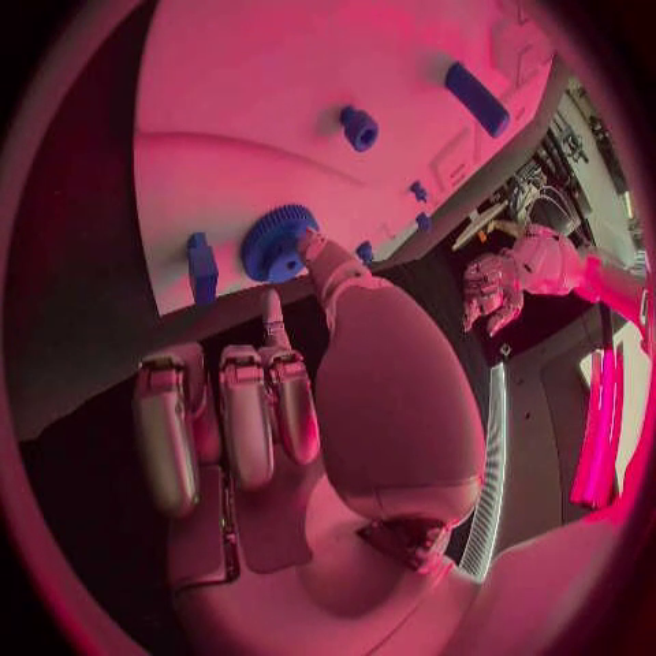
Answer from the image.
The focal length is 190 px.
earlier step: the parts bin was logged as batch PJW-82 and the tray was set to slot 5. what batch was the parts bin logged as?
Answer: PJW-82
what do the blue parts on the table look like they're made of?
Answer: probably plastic
Could you estimate how far the gear seen at (279, 242) is from the camera in m? Digits only.
Answer: 0.115
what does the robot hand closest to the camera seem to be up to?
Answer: grasping or handling a toothed wheel
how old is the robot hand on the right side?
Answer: can't tell from the photo
Checking: how far is the spot at pixel (179, 235) from my camera right now in m? Digits only.
Answer: 0.077
What's the depth of the spot at pixel (208, 252) in this frame in m? Digits only.
Answer: 0.083
Give the depth of the spot at pixel (264, 276) relative to the camera. [m] Digits only.
Answer: 0.131
